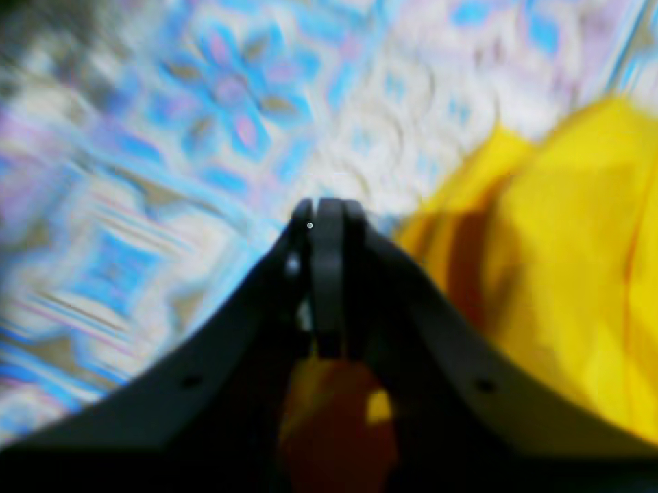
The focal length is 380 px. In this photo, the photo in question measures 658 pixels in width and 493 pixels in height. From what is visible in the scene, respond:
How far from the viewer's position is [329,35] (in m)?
0.16

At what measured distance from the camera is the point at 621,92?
146 millimetres

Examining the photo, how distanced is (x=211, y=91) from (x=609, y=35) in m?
0.17

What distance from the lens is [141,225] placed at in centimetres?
15.0

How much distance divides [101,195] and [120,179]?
1.0 cm

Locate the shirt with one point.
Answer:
[615, 274]

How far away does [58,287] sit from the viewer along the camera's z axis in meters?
0.15

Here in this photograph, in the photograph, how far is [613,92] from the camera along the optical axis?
14.6 cm

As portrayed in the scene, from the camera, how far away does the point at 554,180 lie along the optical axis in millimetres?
139

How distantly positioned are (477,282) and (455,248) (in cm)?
1.5

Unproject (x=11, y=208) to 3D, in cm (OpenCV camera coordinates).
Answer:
(-12.9, -1.6, 15.4)

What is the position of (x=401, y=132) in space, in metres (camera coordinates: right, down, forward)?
(0.029, -0.046, 0.150)

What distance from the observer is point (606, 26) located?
15.1 centimetres

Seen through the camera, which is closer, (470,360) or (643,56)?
(470,360)

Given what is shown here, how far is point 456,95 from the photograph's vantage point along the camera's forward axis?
0.495 ft

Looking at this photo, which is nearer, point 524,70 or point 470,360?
point 470,360

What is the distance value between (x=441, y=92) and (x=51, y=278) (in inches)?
6.77
